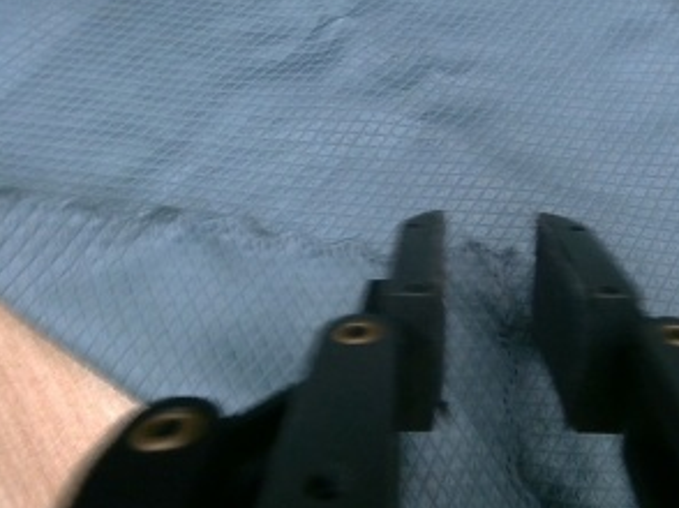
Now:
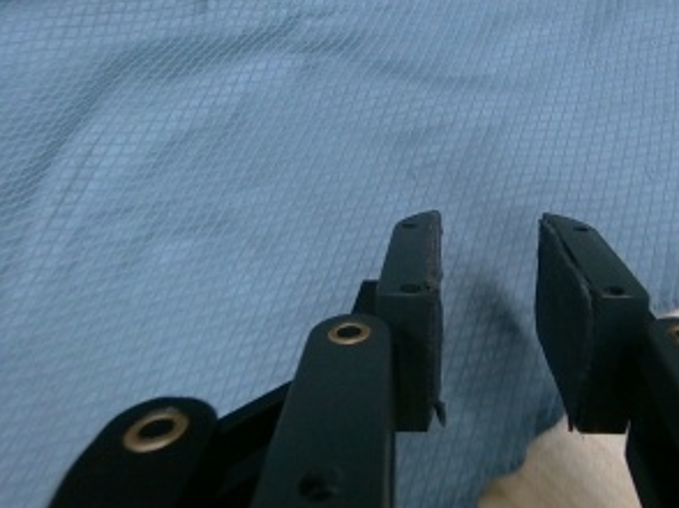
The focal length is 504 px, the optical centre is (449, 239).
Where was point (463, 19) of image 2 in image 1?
[591, 114]
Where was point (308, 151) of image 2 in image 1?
hidden
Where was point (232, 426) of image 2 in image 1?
on the gripper
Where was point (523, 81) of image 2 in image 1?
[663, 209]
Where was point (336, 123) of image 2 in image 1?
hidden
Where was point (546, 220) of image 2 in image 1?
on the gripper
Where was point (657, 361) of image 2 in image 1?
on the gripper
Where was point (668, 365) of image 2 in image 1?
on the gripper
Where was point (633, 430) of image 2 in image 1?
on the gripper
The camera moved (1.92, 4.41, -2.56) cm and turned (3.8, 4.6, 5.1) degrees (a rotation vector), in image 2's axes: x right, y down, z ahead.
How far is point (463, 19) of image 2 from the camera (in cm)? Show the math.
Same point in image 1: (591, 114)
Lens distortion: small
With the camera's turn undone = (591, 114) rotated by (-3.8, -4.6, -5.1) degrees = (537, 141)
Parallax in y = 141 - 19 = 122 px
Pixels from centre = 141 - 239 = -98 px
Depth = (focal length * move down - pixels from centre * move ahead) / parallax = (504 * 4.41 - (-98) * (-2.56)) / 122 = (2222.64 - 250.88) / 122 = 1971.76 / 122 = 16.2 cm
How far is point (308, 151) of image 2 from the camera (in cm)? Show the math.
Same point in image 1: hidden, so can't triangulate
Depth ≈ 13.7 cm
